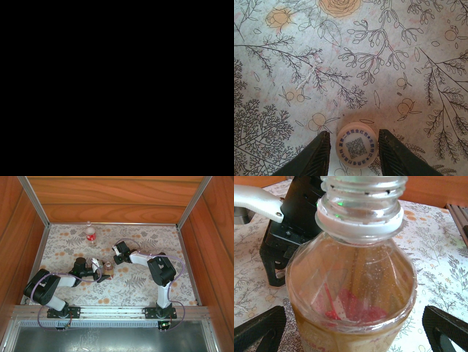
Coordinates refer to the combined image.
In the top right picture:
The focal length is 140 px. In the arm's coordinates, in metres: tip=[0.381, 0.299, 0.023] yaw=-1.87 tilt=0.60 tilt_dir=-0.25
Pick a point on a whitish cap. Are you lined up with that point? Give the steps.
Whitish cap: pixel (357, 146)
Where the gripper would land, going straight down: (354, 136)
Offset right in the picture ≈ 0.002 m
Offset up in the picture ≈ -0.006 m
Picture right, in the arm's axes = (cos(yaw), sin(yaw)) = (cos(-1.87), sin(-1.87)) = (-0.295, -0.956)
Picture up, in the arm's axes = (-sin(yaw), cos(yaw)) = (0.956, -0.295)
Move = offset right × picture right + offset up × picture up = 0.002 × (-0.295, -0.956) + (-0.006) × (0.956, -0.295) = (-0.006, 0.000) m
New position = tip + move = (0.381, 0.299) + (-0.006, 0.000) = (0.375, 0.299) m
Distance to move = √((-0.006)² + 0.000²) = 0.006 m
Lined up (within 0.02 m)? 0.006 < 0.02, so yes
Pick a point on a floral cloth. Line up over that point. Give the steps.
Floral cloth: pixel (344, 55)
Where the gripper would land, going straight down: (354, 136)
Offset right in the picture ≈ -0.007 m
Offset up in the picture ≈ 0.062 m
Picture right, in the arm's axes = (cos(yaw), sin(yaw)) = (cos(-1.87), sin(-1.87)) = (-0.295, -0.956)
Picture up, in the arm's axes = (-sin(yaw), cos(yaw)) = (0.956, -0.295)
Move = offset right × picture right + offset up × picture up = -0.007 × (-0.295, -0.956) + 0.062 × (0.956, -0.295) = (0.061, -0.012) m
New position = tip + move = (0.381, 0.299) + (0.061, -0.012) = (0.442, 0.287) m
Distance to move = √(0.061² + (-0.012)²) = 0.062 m
Lined up before the move (within 0.02 m)? 0.062 ≥ 0.02, so no
